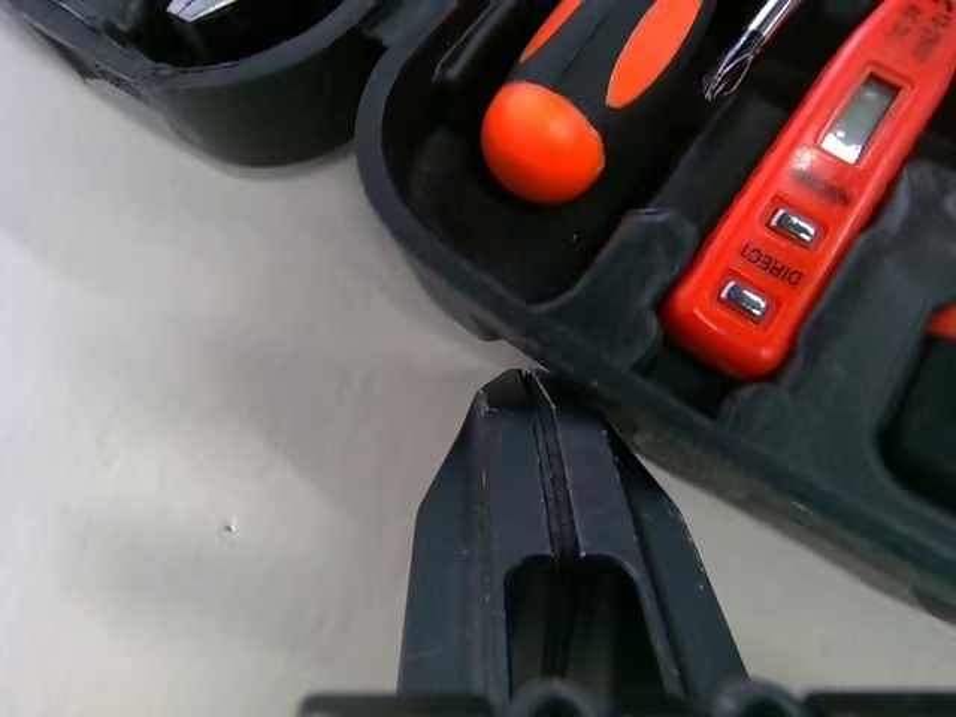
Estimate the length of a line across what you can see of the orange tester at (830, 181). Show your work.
Physical size ≈ 1.9 cm
Opposite edges: (771, 145), (874, 208)
Size in pixels = sqrt((874 - 771)^2 + (208 - 145)^2) = 121 px
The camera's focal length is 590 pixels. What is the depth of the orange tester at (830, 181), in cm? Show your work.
Distance from the camera = focal length * physical size / size in pixels = 590 * 1.9 / 121 = 9.3 cm
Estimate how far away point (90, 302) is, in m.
0.112
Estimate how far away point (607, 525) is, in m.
0.062
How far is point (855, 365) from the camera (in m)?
0.083
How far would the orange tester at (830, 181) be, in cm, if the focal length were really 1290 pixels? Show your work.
Distance from the camera = focal length * physical size / size in pixels = 1290 * 1.9 / 121 = 20.3 cm
